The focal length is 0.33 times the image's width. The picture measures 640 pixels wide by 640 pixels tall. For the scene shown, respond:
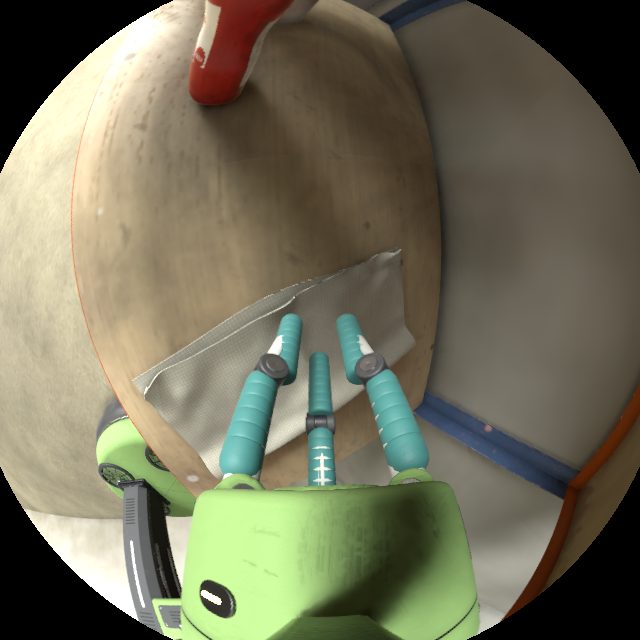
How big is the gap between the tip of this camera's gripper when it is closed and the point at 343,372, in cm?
11.5

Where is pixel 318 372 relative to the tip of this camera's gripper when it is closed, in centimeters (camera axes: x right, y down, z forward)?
(-0.1, 1.6, 0.0)

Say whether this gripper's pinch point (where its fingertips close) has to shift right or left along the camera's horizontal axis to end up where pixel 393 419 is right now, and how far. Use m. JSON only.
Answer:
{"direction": "right", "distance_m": 0.025}

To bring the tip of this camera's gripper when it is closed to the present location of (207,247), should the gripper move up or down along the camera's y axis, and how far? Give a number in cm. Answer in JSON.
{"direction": "up", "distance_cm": 6.9}

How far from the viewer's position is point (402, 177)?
213mm

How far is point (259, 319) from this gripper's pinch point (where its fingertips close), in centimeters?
6.3

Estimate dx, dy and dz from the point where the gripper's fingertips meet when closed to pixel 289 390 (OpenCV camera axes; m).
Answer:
(-0.030, 0.054, 0.073)

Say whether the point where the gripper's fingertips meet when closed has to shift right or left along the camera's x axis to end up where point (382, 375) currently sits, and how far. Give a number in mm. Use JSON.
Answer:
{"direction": "right", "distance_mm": 25}

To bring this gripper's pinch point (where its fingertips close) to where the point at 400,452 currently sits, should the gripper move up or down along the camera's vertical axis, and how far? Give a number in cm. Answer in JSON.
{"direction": "down", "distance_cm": 2.4}

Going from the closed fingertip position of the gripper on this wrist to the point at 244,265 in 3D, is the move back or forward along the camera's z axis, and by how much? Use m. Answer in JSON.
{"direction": "forward", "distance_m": 0.024}

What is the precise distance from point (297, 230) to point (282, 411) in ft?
0.57

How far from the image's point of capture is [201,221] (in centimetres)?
12.6

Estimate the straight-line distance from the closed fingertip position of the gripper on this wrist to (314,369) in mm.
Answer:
16

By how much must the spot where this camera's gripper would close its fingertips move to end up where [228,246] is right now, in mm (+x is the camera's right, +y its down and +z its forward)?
(-68, -71, 13)

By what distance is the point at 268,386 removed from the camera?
0.08 metres

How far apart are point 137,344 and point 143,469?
2.022 ft

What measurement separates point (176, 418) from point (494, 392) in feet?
1.42

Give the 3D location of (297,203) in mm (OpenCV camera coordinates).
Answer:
(-19, -98, 160)

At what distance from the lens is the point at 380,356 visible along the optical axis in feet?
0.28

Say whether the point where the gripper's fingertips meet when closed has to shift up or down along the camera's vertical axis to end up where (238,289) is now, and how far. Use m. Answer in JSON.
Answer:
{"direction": "up", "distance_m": 0.040}
